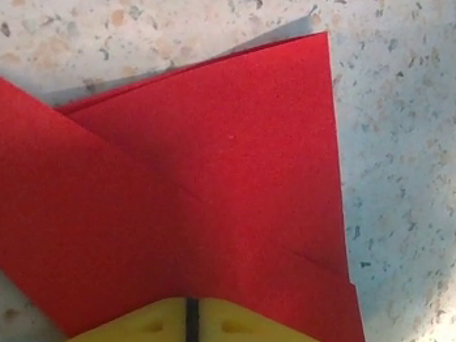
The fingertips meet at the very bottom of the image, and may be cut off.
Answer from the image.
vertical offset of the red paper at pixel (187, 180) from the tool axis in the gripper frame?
Up 1.0 in.
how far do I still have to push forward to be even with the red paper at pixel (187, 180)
0.4 in.
